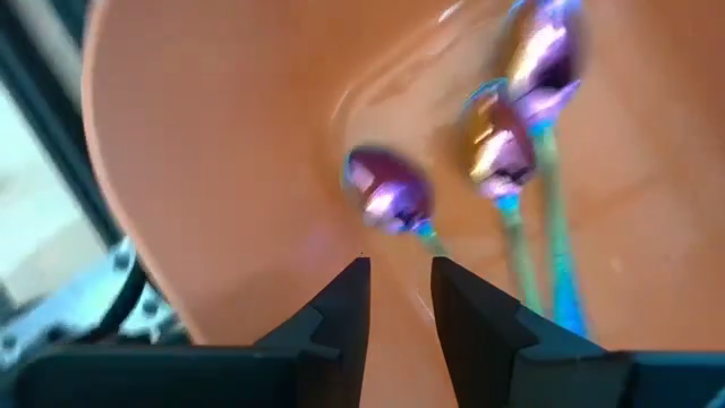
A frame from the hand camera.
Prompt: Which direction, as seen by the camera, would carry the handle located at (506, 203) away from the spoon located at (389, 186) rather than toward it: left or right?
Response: right

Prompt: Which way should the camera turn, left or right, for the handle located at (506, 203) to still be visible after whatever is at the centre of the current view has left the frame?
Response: right

